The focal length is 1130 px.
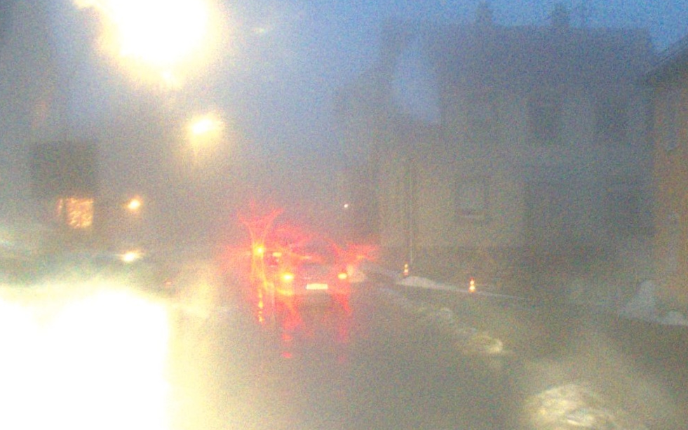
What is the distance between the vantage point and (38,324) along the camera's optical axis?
12.1m

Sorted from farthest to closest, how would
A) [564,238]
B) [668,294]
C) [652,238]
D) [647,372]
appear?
[564,238] → [652,238] → [668,294] → [647,372]

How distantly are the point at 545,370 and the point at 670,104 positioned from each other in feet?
48.7

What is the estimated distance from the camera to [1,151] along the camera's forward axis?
3981cm

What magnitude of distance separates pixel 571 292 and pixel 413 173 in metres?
6.81

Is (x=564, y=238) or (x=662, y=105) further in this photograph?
(x=564, y=238)

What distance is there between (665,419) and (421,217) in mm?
28805

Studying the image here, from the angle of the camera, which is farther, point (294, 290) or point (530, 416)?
point (294, 290)

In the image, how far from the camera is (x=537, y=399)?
11.3 metres

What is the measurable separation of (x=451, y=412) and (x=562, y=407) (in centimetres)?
116

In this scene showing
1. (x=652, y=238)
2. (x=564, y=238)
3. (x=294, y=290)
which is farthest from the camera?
(x=564, y=238)

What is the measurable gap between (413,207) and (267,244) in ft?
16.9

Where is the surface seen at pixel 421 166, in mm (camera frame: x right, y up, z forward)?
(2695, 1613, 39554)

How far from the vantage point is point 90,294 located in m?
12.2

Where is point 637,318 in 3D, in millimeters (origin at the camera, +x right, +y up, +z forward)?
(7751, -2582, 29320)

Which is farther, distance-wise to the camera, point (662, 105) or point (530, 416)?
point (662, 105)

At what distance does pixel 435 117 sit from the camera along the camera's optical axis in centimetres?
3998

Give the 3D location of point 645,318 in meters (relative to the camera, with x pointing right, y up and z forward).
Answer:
(7.87, -2.56, 29.00)

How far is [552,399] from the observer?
1102 cm

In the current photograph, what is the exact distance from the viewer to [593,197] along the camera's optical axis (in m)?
40.0

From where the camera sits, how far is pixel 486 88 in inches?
1555

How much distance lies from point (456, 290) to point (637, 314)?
28.2 feet

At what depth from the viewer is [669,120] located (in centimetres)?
2803
